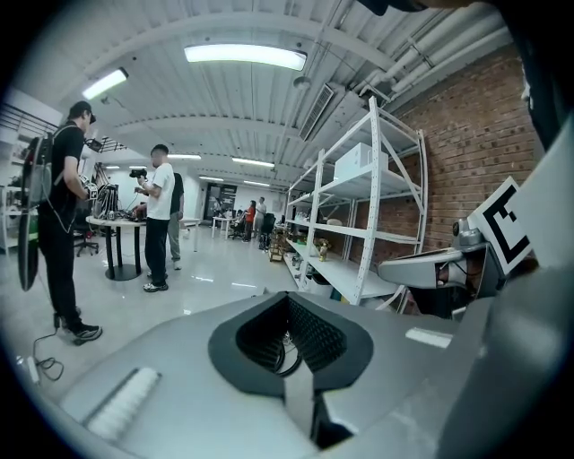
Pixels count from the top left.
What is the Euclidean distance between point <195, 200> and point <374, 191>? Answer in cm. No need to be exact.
616 centimeters
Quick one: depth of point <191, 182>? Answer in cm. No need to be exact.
479 centimeters
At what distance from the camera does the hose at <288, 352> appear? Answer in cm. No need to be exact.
85 centimeters
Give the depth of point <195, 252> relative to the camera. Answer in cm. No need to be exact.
271 centimeters
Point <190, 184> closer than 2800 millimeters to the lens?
No
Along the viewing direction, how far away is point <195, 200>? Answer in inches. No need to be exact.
195 inches
